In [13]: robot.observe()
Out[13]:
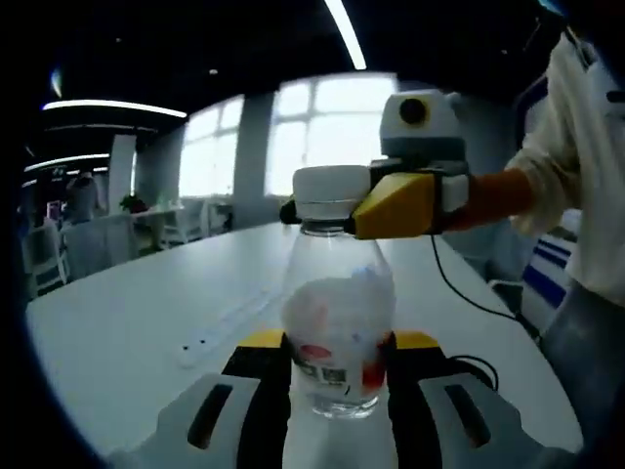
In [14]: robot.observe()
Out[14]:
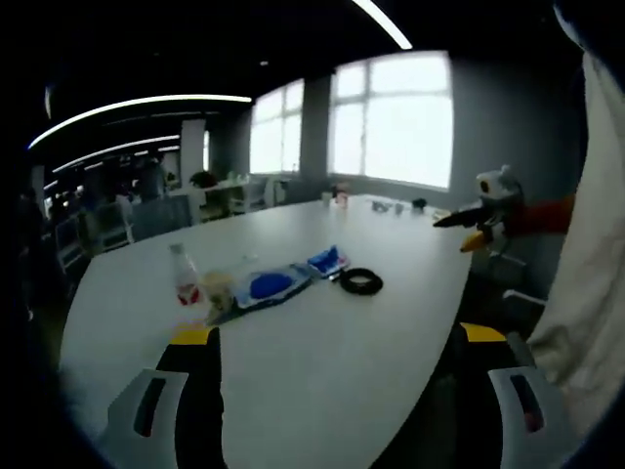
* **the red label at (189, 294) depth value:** 298 mm.
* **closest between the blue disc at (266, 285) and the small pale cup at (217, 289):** The small pale cup.
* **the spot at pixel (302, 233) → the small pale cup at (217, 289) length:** 567 mm.
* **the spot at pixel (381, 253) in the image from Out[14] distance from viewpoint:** 716 mm.
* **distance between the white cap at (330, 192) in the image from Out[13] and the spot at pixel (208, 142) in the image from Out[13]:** 3976 mm.
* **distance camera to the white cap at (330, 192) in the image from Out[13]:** 69 mm.
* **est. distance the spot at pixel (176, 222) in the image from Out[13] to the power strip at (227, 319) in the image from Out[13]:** 2735 mm.
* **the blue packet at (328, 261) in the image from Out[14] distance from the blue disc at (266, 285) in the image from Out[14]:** 208 mm.
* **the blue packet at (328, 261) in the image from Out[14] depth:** 611 mm.
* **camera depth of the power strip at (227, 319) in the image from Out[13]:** 327 mm.
